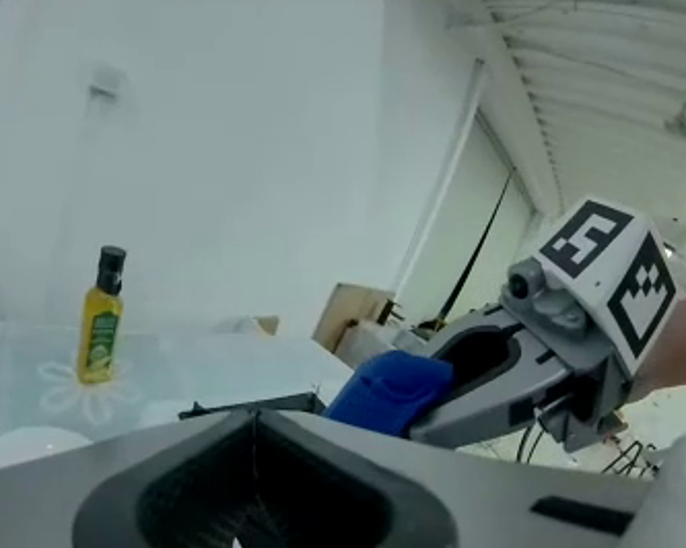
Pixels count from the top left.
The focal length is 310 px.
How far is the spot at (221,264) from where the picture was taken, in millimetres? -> approx. 1175 mm
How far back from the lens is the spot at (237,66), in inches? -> approx. 35.3 in
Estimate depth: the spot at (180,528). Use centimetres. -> approx. 6.0 cm
